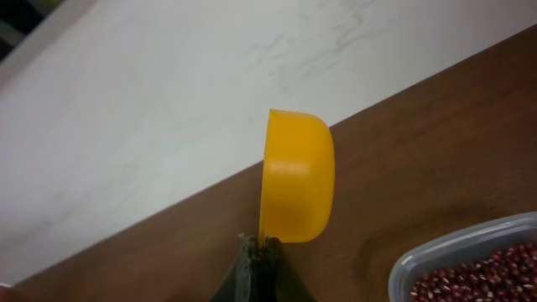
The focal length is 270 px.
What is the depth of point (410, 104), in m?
0.447
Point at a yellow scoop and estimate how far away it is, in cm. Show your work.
Position in the image: (297, 191)
Endpoints: (262, 175), (333, 180)
Size in the image = √((333 - 262)² + (180 - 175)²) = 71 px
True size ≈ 3.2 cm
Depth = focal length × true size / size in the image = 270 × 3.2 / 71 = 12.2 cm
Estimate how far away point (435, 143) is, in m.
0.382
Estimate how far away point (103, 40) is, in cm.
38.4
